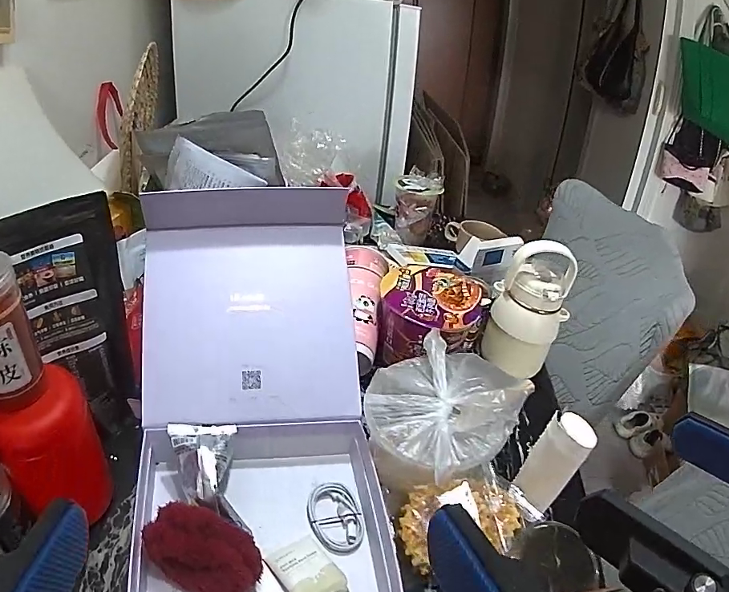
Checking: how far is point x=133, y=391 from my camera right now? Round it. Maybe 48 centimetres.
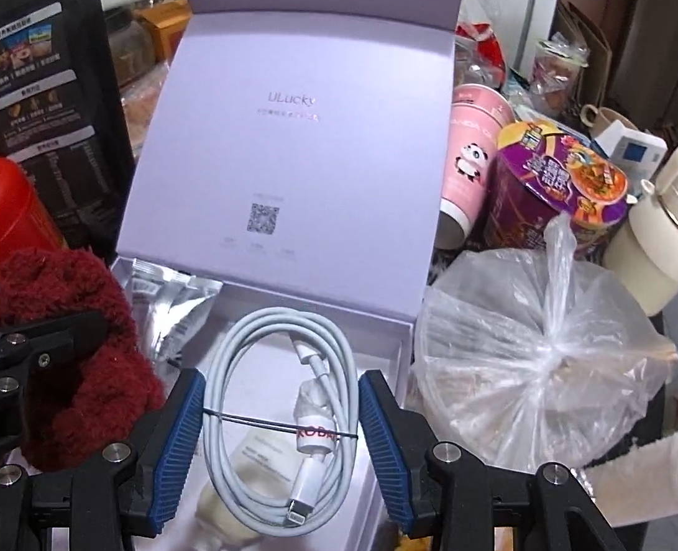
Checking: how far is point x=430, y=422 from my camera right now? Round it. Maybe 18 centimetres.
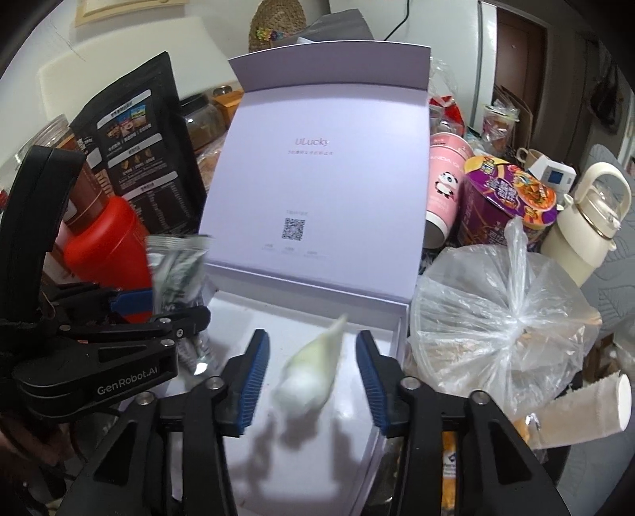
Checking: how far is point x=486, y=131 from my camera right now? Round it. Maybe 37 centimetres.
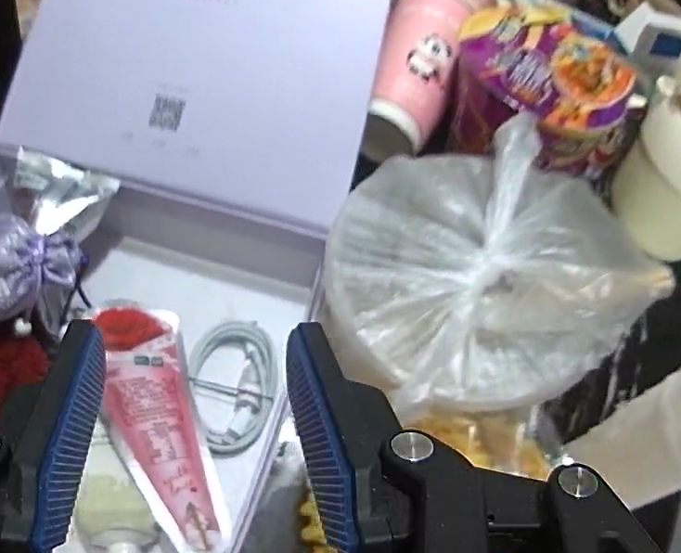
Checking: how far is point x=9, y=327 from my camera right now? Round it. Maybe 24 centimetres.
